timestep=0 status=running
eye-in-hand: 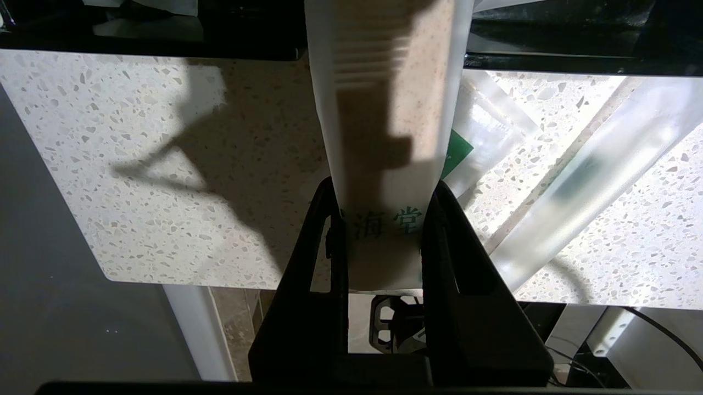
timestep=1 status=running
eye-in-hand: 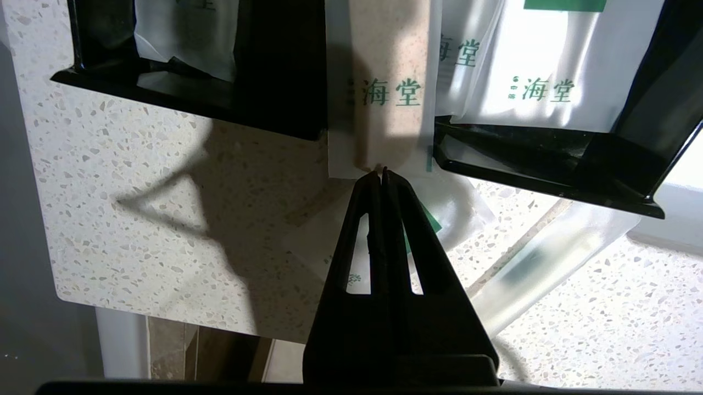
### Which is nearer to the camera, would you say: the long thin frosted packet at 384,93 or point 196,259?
long thin frosted packet at 384,93

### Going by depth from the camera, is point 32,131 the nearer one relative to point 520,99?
no

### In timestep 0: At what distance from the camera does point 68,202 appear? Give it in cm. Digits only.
19.9

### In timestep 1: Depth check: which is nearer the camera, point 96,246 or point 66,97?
point 66,97

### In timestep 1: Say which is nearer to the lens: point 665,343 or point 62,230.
point 62,230

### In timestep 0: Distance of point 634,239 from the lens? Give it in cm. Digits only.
20.4

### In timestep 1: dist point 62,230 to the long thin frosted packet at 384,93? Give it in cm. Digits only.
20.2

